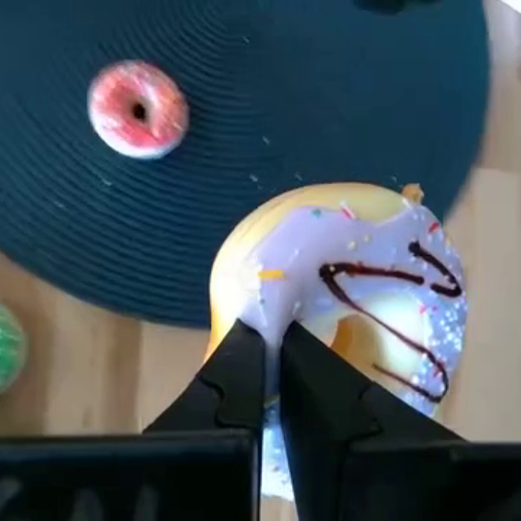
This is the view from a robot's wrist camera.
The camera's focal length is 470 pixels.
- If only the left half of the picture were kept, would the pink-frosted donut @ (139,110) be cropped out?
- No
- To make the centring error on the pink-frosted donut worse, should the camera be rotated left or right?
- Right
